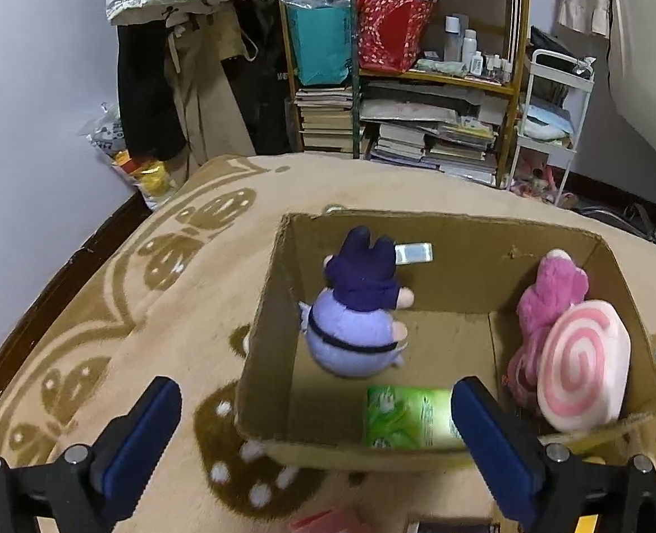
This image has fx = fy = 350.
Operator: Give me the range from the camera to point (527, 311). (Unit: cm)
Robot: 22.1 centimetres
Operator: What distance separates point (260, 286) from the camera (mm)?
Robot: 328 millimetres
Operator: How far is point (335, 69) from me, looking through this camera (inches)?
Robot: 34.6 inches
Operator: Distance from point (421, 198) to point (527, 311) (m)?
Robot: 0.238 metres
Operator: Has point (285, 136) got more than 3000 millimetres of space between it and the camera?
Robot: No
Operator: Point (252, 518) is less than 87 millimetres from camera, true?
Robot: No
